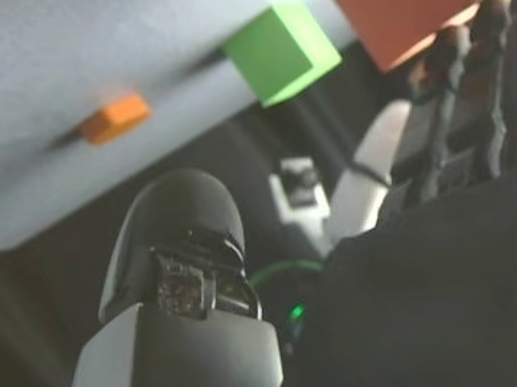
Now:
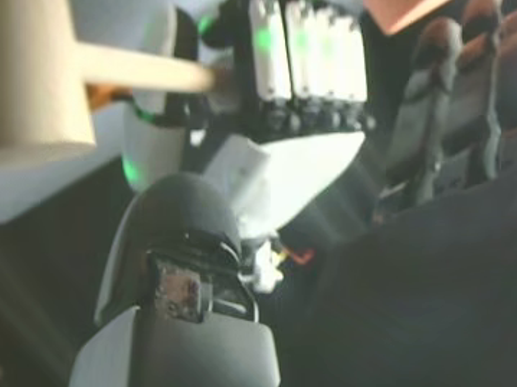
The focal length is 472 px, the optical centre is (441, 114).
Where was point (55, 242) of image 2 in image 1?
[61, 268]
